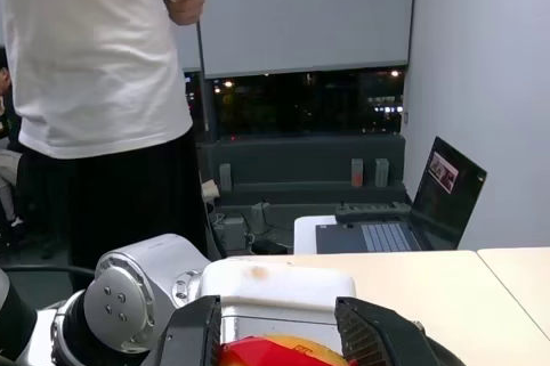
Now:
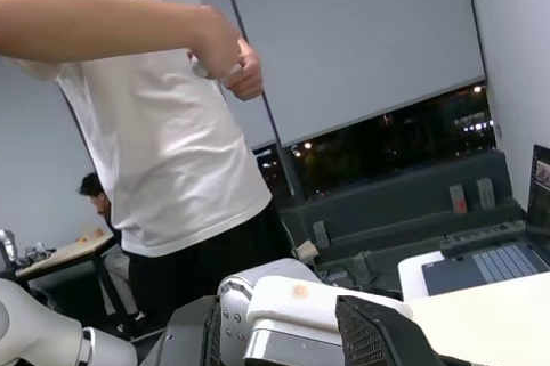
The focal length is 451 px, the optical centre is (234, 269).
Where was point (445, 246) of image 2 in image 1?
[340, 212]
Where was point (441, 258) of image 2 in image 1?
[334, 222]
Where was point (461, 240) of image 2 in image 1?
[355, 209]
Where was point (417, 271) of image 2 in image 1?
[311, 230]
